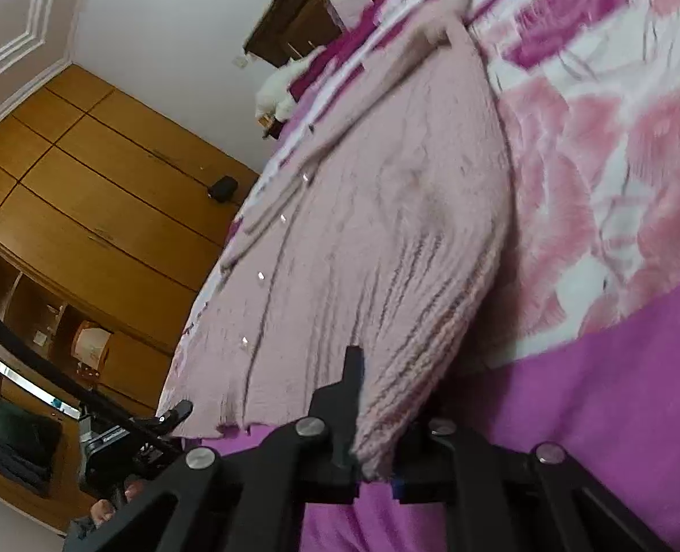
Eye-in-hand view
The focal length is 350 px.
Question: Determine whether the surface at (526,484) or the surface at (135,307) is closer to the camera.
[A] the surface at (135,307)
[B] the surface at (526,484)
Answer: [B]

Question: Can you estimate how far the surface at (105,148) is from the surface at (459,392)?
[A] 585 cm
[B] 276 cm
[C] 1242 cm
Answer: [B]

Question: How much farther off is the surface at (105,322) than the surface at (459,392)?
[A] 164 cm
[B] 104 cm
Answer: [A]

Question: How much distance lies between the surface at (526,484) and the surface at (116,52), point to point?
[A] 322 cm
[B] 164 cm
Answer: [A]

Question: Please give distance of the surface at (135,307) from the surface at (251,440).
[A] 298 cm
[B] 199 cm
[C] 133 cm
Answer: [B]

